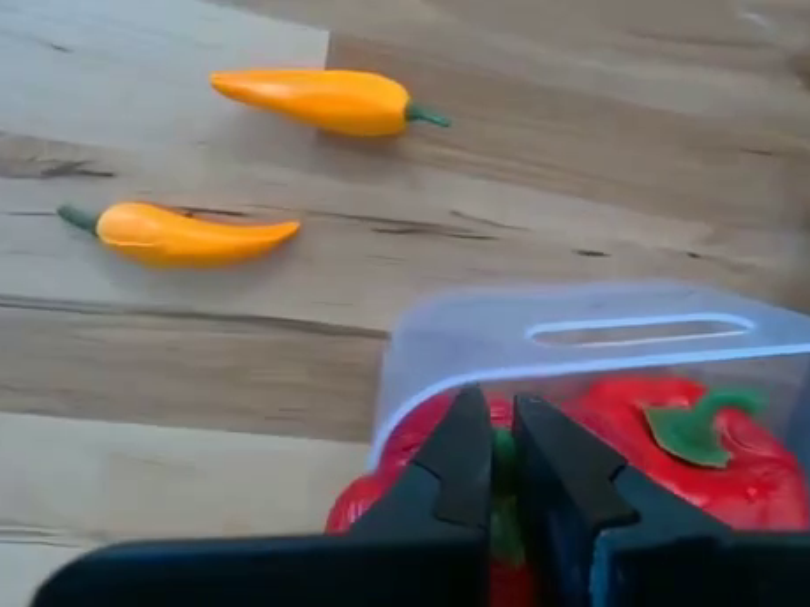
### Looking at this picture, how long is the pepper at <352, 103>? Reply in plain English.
It comes to about 5.4 centimeters.

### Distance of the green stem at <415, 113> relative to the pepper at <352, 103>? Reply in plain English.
Around 1.9 centimeters, point to point.

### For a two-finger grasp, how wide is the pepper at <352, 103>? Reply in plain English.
Maybe 1.6 centimeters.

